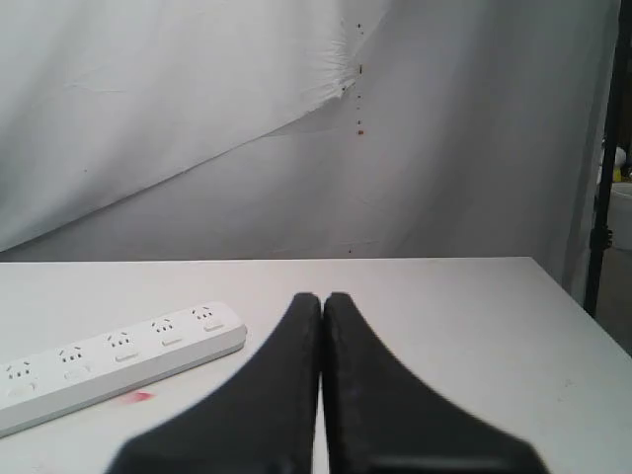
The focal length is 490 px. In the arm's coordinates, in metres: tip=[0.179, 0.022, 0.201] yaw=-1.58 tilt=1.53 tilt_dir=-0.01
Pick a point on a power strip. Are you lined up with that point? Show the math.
Power strip: at (110, 360)
Going straight down, the gripper lands: below the image
Gap right in the image ≈ -0.186 m
Gap up in the image ≈ 0.266 m
Image right, in the arm's axes = (cos(yaw), sin(yaw)) = (cos(-1.58), sin(-1.58)) = (-0.009, -1.000)
Image up, in the arm's axes = (-sin(yaw), cos(yaw)) = (1.000, -0.009)
Move = gap right * image right + gap up * image up = -0.186 * (-0.009, -1.000) + 0.266 * (1.000, -0.009) = (0.268, 0.184) m
Goal = tip + move = (0.179, 0.022) + (0.268, 0.184) = (0.447, 0.206) m
Length of the move = sqrt(0.268^2 + 0.184^2) = 0.325 m
Lined up (within 0.02 m)? 0.325 >= 0.02, so no
